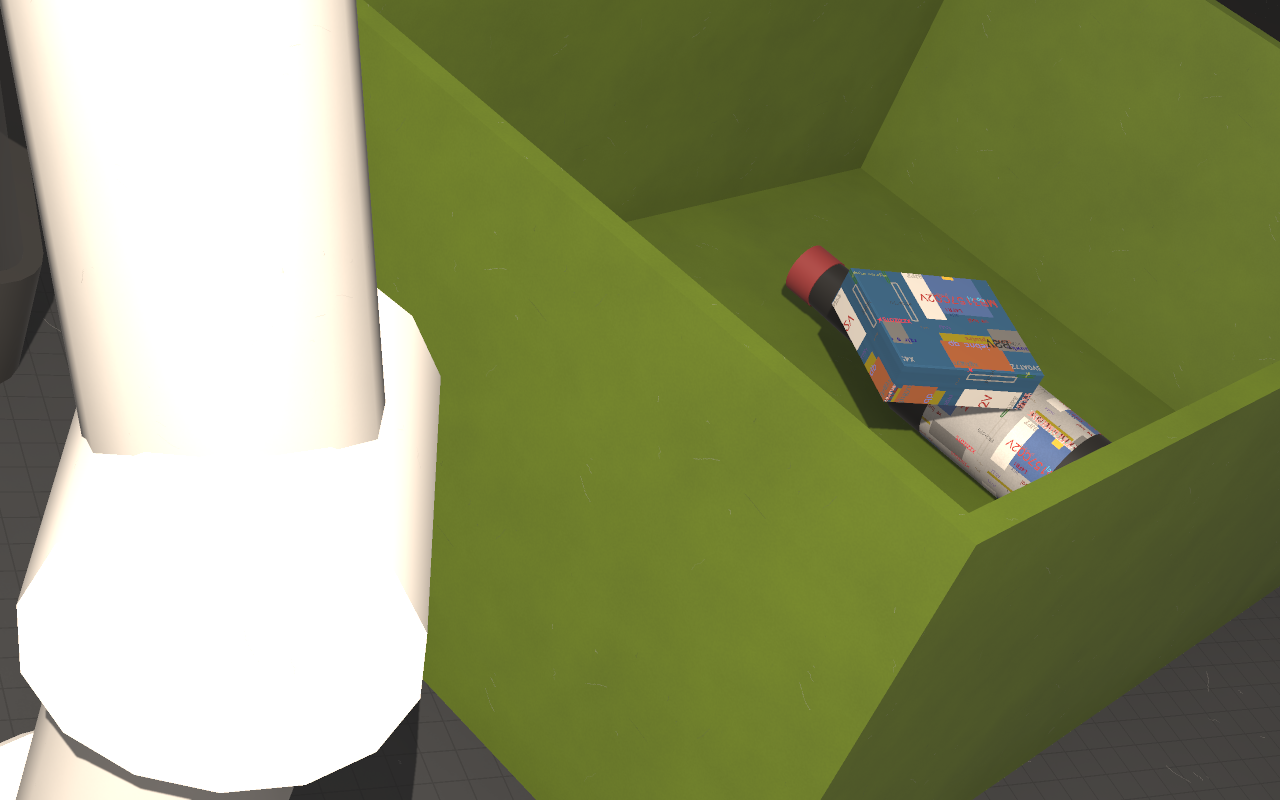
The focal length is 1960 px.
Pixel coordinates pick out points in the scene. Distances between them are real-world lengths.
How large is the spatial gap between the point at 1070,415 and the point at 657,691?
0.394 meters

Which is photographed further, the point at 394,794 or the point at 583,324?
the point at 394,794

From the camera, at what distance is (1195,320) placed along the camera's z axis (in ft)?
3.837

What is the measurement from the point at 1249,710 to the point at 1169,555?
205 millimetres

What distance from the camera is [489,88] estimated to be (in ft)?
3.130

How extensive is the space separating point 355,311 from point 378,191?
26.6cm

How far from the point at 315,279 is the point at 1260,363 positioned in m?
0.819

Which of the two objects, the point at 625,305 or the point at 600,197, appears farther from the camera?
the point at 600,197

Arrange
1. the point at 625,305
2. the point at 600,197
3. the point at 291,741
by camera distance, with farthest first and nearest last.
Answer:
the point at 600,197, the point at 625,305, the point at 291,741

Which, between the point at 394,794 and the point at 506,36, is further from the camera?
the point at 506,36

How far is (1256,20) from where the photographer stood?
4.642 m

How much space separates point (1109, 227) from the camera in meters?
1.193

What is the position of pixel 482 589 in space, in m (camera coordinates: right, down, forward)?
(-0.060, 0.072, 0.746)

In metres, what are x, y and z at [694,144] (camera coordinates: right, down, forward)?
(0.031, -0.147, 1.128)

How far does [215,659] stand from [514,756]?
0.281m

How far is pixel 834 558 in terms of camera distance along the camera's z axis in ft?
2.067

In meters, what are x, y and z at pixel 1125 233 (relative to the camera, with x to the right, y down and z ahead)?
(0.294, -0.101, 1.187)

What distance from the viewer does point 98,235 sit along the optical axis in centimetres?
43.9

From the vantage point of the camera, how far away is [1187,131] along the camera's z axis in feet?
3.762

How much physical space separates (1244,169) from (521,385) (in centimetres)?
58.9

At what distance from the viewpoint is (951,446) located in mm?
1028

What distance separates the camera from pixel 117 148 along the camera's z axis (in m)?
0.424

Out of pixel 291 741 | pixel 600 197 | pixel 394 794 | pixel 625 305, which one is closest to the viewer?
pixel 291 741
